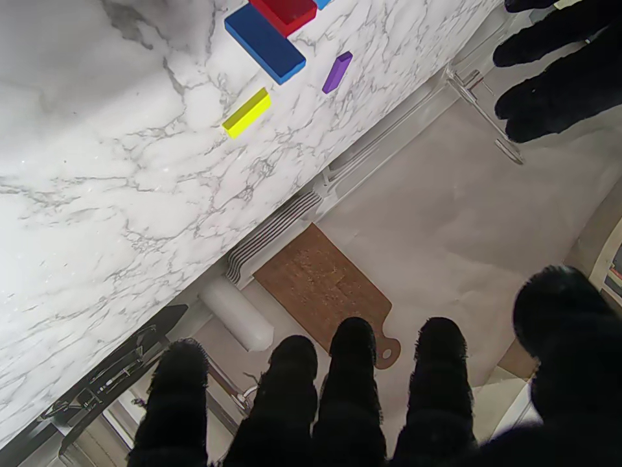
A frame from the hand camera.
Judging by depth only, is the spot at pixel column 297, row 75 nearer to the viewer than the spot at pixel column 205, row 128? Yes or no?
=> No
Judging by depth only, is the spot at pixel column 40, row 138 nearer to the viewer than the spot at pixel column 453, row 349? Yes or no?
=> No
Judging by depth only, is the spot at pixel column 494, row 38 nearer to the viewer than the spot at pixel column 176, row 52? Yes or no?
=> No
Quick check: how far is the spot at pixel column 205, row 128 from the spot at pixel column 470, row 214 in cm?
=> 69.6
